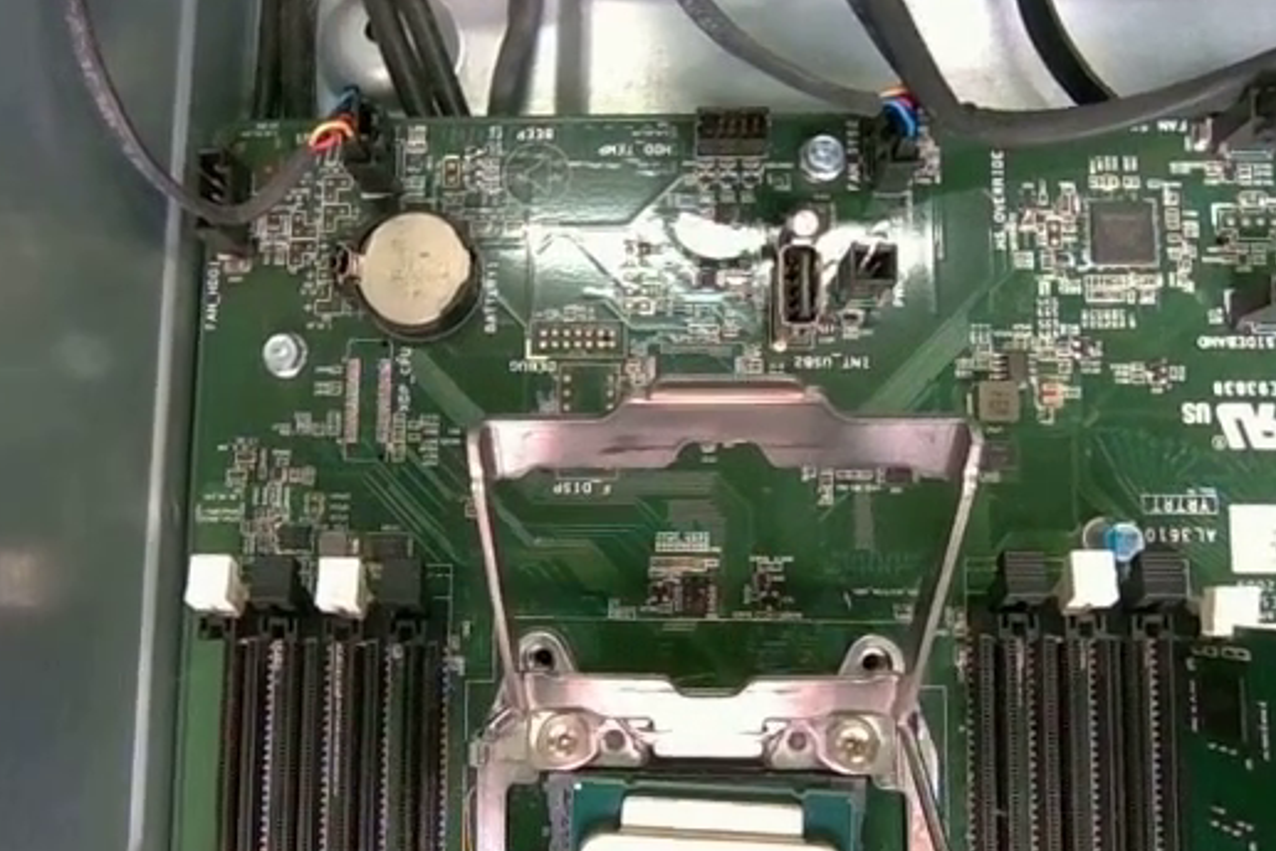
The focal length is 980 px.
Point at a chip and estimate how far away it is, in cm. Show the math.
Location: (1123, 241)
Edges: (1089, 233), (1156, 233)
Size in pixels = 1156 - 1089 = 67 px
True size ≈ 1.1 cm
Distance from the camera = focal length · true size / size in pixels = 980 · 1.1 / 67 = 16.1 cm
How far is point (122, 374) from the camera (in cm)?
15.6
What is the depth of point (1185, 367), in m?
0.166
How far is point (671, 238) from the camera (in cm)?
17.2
